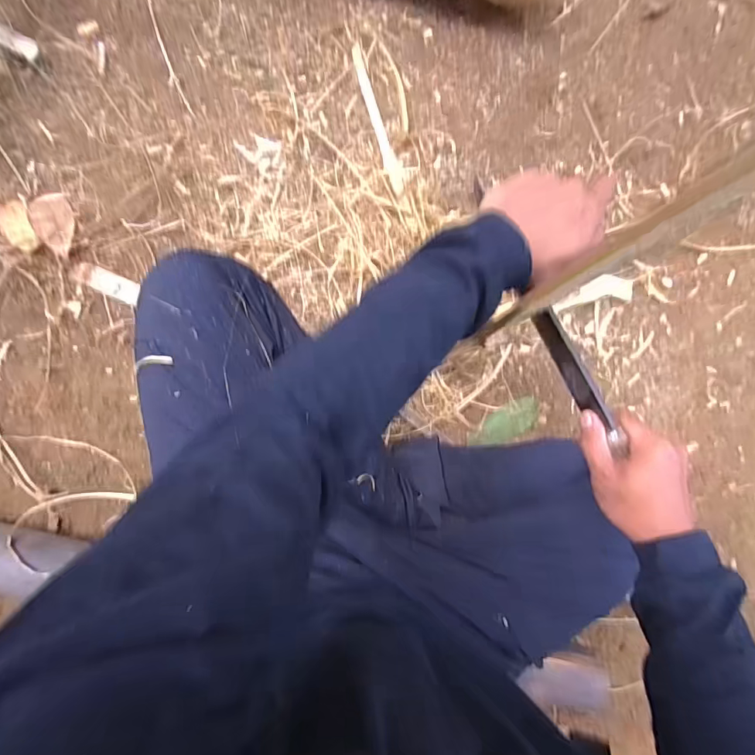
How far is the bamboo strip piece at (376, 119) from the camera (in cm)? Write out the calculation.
Edge pixels: (352, 49), (402, 194)
Actual size ≈ 21.7 cm
Size in pixels = √((402 - 352)² + (194 - 49)²) = 153 px
Focal length ≈ 450 px
Depth = focal length × actual size / size in pixels = 450 × 21.7 / 153 = 63.8 cm
